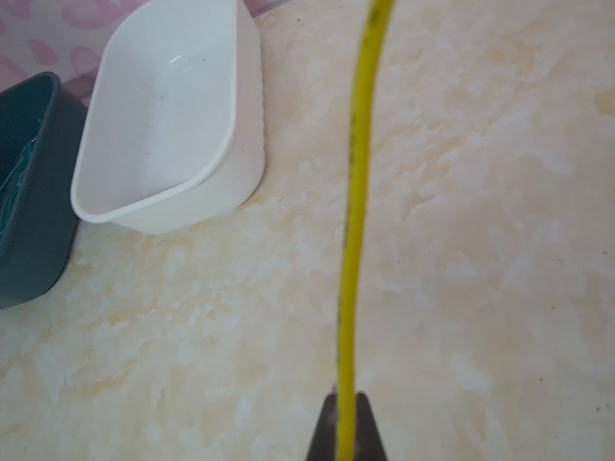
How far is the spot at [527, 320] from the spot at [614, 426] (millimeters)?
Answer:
58 mm
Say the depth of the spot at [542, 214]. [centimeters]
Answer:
22.0 cm
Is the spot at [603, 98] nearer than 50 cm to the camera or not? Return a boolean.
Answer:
true
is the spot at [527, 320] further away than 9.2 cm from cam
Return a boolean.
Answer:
true
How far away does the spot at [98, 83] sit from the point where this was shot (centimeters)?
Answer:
38.0 cm
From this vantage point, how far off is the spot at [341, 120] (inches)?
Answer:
12.5 in
